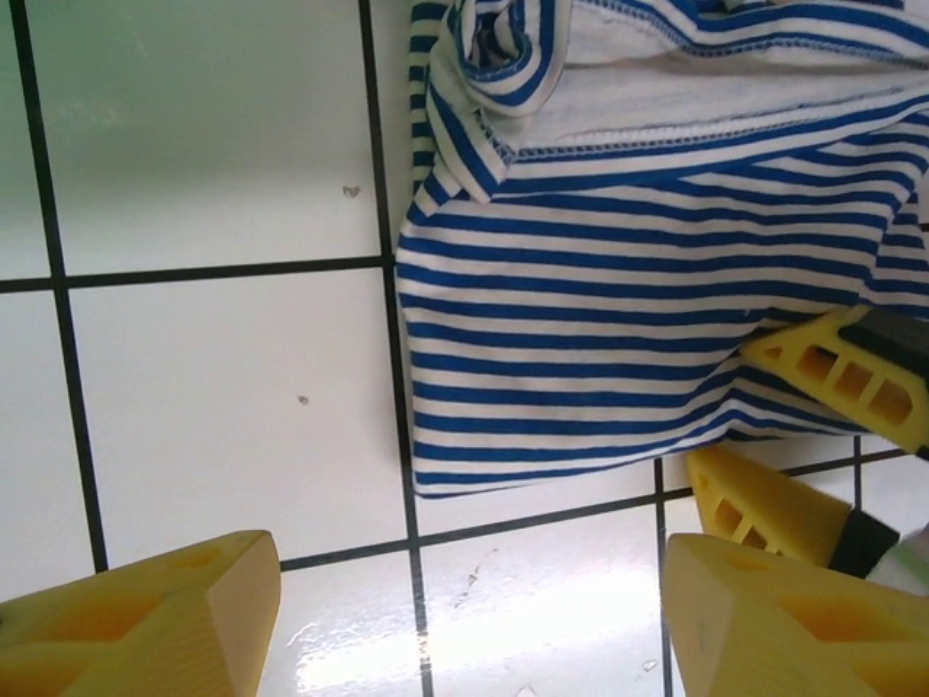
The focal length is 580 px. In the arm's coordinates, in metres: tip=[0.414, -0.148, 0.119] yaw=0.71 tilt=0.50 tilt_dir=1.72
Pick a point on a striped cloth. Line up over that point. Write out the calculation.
Striped cloth: pixel (659, 182)
Going straight down, the gripper lands at: (380, 438)
Gap right in the image ≈ 0.094 m
Gap up in the image ≈ 0.088 m
Image right, in the arm's axes = (cos(yaw), sin(yaw)) = (cos(0.71), sin(0.71)) = (0.758, 0.652)
Image up, in the arm's axes = (-sin(yaw), cos(yaw)) = (-0.652, 0.758)
Move = gap right × image right + gap up × image up = 0.094 × (0.758, 0.652) + 0.088 × (-0.652, 0.758) = (0.014, 0.128) m
Target = tip + move = (0.414, -0.148) + (0.014, 0.128) = (0.428, -0.020) m
Distance to move = √(0.014² + 0.128²) = 0.129 m
Already lined up (within 0.02 m)? 0.129 ≥ 0.02, so no
